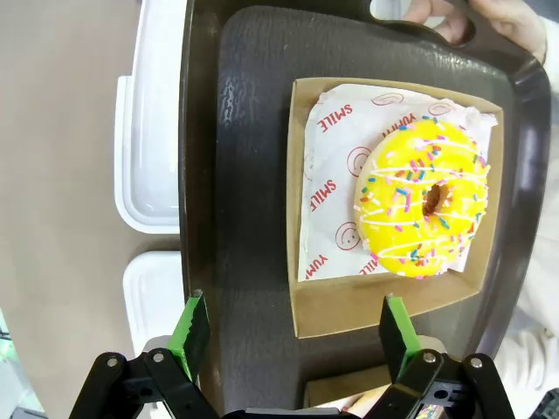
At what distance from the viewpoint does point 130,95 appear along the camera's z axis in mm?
306

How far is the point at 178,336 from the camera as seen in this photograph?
109 mm

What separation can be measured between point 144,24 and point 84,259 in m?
0.303

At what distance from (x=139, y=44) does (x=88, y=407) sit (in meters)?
0.354

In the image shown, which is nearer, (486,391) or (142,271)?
(486,391)

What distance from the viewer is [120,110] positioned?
30.5 cm

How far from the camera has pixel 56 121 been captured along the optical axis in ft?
1.015

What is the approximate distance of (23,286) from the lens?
34.6cm

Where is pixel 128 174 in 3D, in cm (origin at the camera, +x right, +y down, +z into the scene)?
(-17.2, -4.9, 33.1)

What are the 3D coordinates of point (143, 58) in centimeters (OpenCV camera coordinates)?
(-15.6, -18.1, 30.9)

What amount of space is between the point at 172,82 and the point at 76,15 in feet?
0.557

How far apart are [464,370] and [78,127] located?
41.7cm

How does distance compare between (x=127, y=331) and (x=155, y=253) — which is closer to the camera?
(x=155, y=253)

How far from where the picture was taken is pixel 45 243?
34.3 centimetres

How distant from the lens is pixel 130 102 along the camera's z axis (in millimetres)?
309

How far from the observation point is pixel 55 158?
32.1 cm

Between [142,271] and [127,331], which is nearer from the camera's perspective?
[142,271]

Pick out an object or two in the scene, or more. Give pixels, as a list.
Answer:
- yellow donut (424,197)
- dark tray (245,175)
